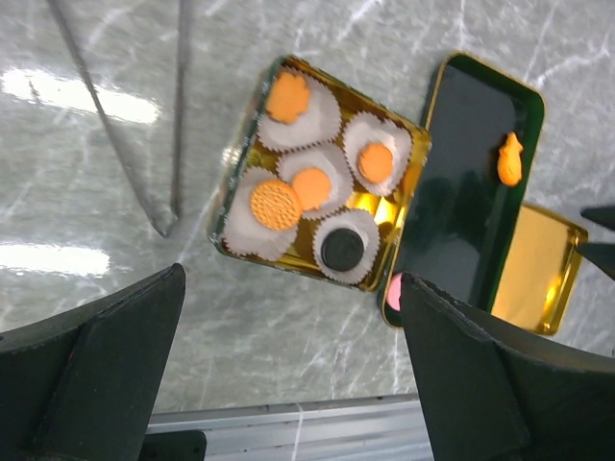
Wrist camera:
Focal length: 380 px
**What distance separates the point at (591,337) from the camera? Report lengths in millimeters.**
650 mm

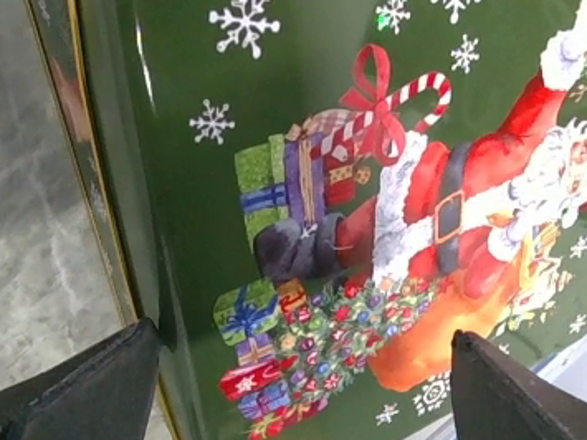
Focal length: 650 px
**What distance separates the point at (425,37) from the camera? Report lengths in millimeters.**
144 mm

